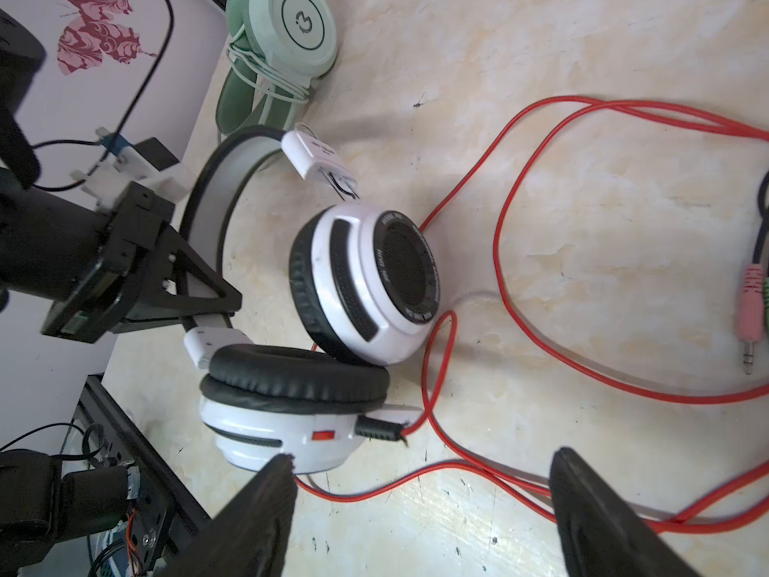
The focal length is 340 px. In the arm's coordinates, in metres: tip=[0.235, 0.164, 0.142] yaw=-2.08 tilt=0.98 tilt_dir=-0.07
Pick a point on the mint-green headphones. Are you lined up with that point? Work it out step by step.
Mint-green headphones: pixel (281, 49)
Going straight down, the gripper lands at: (539, 441)
Gap right in the image ≈ -0.203 m
Gap up in the image ≈ 0.359 m
Image right, in the arm's axes = (cos(yaw), sin(yaw)) = (cos(-2.08), sin(-2.08)) = (-0.487, -0.873)
Image up, in the arm's axes = (-sin(yaw), cos(yaw)) = (0.873, -0.487)
Move = gap right · image right + gap up · image up = -0.203 · (-0.487, -0.873) + 0.359 · (0.873, -0.487) = (0.412, 0.002) m
New position = tip + move = (0.235, 0.164) + (0.412, 0.002) = (0.647, 0.166) m
Length of the move = √(0.412² + 0.002²) = 0.412 m
Lined up (within 0.02 m)? 0.412 ≥ 0.02, so no
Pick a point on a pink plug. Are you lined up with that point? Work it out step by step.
Pink plug: pixel (751, 300)
Going straight down, the gripper lands at: (539, 441)
Gap right in the image ≈ 0.107 m
Gap up in the image ≈ 0.059 m
Image right, in the arm's axes = (cos(yaw), sin(yaw)) = (cos(-2.08), sin(-2.08)) = (-0.487, -0.873)
Image up, in the arm's axes = (-sin(yaw), cos(yaw)) = (0.873, -0.487)
Move = gap right · image right + gap up · image up = 0.107 · (-0.487, -0.873) + 0.059 · (0.873, -0.487) = (-0.001, -0.122) m
New position = tip + move = (0.235, 0.164) + (-0.001, -0.122) = (0.234, 0.042) m
Length of the move = √((-0.001)² + (-0.122)²) = 0.122 m
Lined up (within 0.02 m)? 0.122 ≥ 0.02, so no
